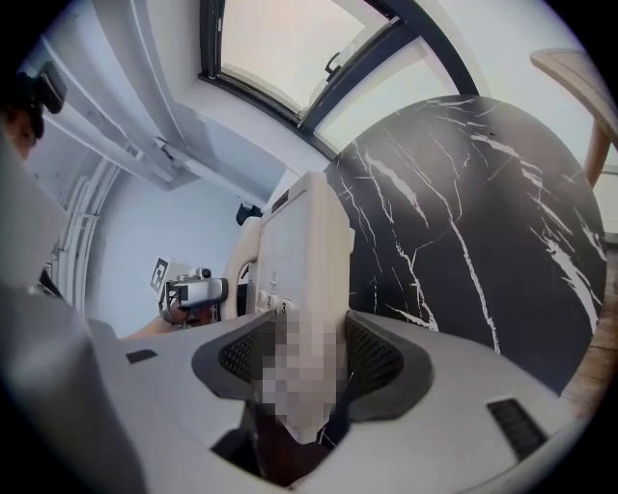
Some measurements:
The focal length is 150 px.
Calculate the distance from pixel <435, 326> to pixel <401, 237>.
A: 15.8 centimeters
B: 11.2 centimeters
Answer: B
please estimate depth for pixel <382, 295>
A: 9.5 centimeters
B: 16.0 centimeters
Answer: B
I need the actual distance from pixel <214, 289> to pixel <216, 289>, not the on-screen one. Measure in centimetres.
Answer: 0.3 centimeters
What's the distance to pixel <389, 299> from the camera position?
A: 15.1 centimeters
B: 26.3 centimeters
C: 79.4 centimeters
D: 45.7 centimeters
Answer: A
